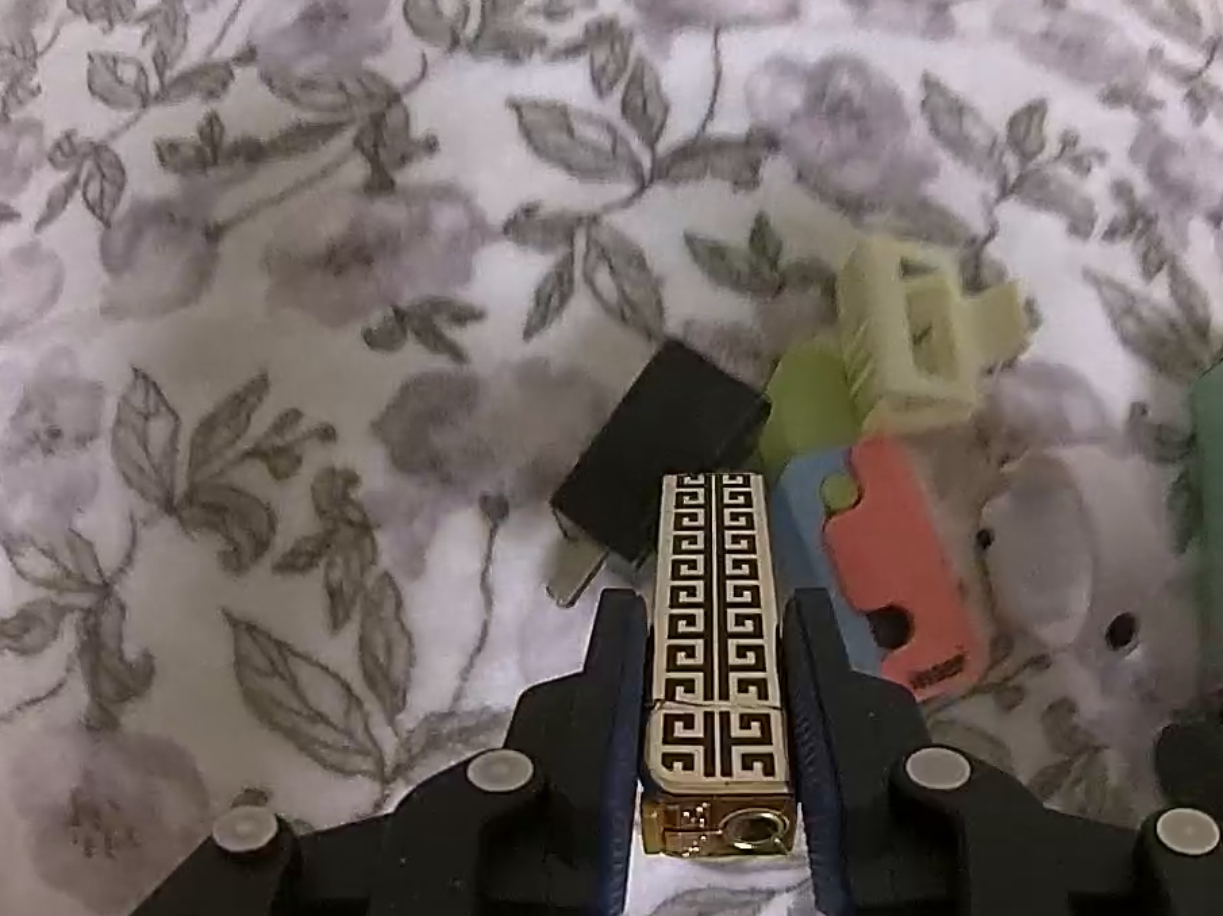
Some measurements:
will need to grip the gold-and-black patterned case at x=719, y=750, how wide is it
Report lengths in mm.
16 millimetres
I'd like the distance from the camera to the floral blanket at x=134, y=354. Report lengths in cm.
22.1 centimetres
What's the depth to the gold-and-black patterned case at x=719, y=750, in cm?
9.2 centimetres
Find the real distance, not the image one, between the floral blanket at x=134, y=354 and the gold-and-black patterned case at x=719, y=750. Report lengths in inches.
9.1 inches
